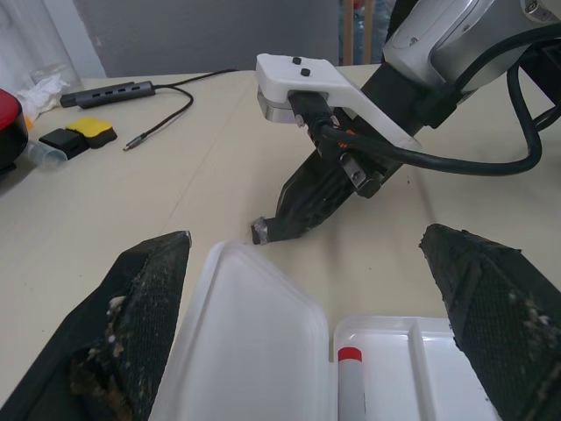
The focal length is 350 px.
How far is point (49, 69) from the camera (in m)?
0.569
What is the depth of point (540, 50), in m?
0.193
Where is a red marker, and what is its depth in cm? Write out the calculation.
Pixel: (351, 377)
Edges: (338, 384), (363, 384)
Apparent size = 363 - 338 = 25 px
Real size: about 1.3 cm
Distance from the camera = focal length * real size / apparent size = 350 * 1.3 / 25 = 18.2 cm
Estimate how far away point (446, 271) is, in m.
0.089
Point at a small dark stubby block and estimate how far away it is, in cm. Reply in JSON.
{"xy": [71, 142], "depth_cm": 42.0}
